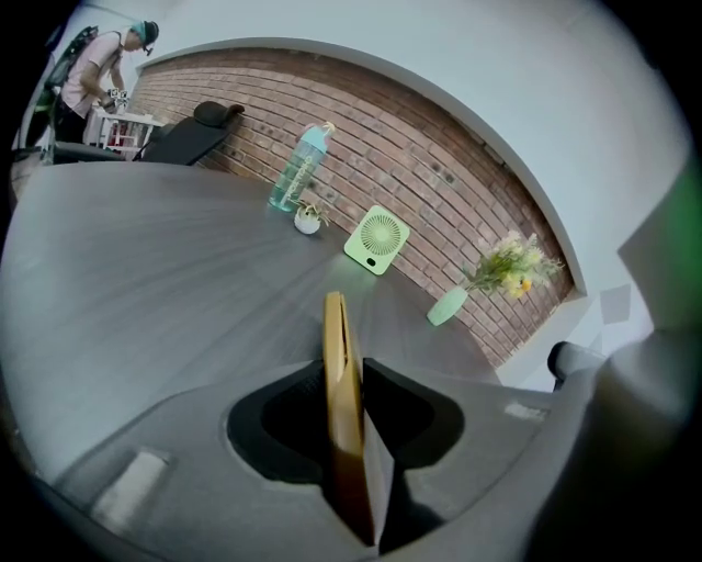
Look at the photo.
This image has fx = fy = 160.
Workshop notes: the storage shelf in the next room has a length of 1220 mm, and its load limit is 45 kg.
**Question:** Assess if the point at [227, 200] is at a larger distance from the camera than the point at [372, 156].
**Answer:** No

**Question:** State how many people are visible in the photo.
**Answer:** One person

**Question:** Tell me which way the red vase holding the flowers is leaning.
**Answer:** The vase holding the flowers is pale green, not red, and it appears tilted with its top toward the right.

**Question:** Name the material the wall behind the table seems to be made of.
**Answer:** It seems to be made of reddish-brown bricks.

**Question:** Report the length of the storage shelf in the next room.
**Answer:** The storage shelf in the next room is 1220 mm long.

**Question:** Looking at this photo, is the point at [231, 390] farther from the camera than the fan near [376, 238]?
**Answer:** No

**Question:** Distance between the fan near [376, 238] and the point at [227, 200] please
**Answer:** 37.9 cm

